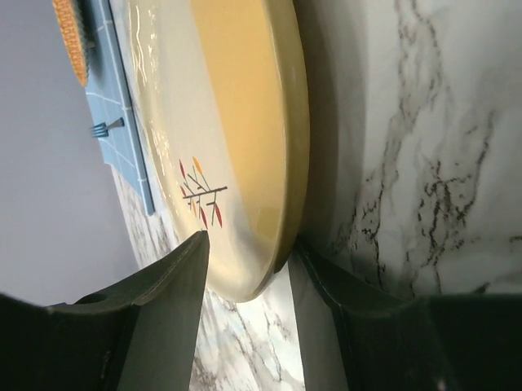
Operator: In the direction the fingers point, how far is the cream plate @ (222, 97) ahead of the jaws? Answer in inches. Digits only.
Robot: 2.4
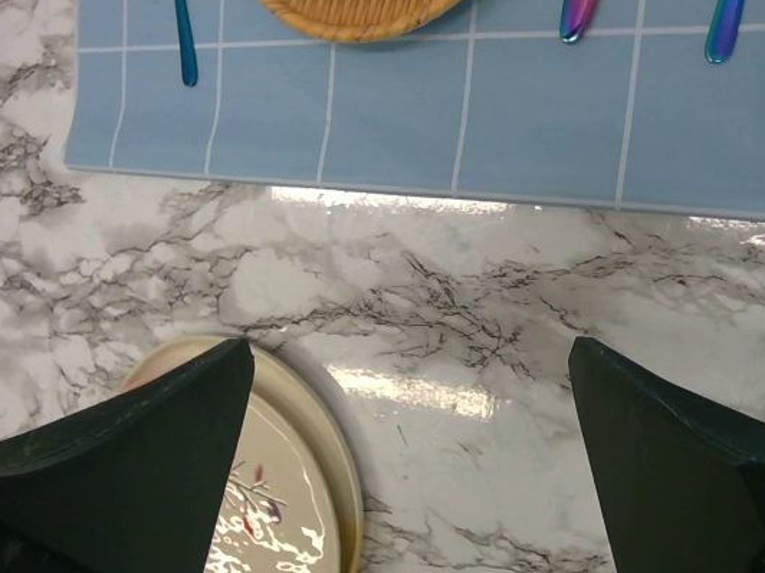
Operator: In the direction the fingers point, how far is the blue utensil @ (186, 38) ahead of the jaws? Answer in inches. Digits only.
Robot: 10.6
